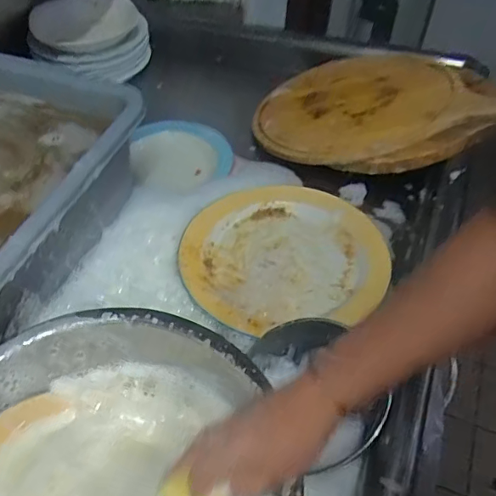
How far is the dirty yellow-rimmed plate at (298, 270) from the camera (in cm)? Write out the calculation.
Edge pixels: (177, 260), (391, 260)
Physical size ≈ 27.0 cm
Apparent size = 391 - 177 = 214 px
Focal length ≈ 500 px
Depth = focal length * physical size / apparent size = 500 * 27.0 / 214 = 63.1 cm
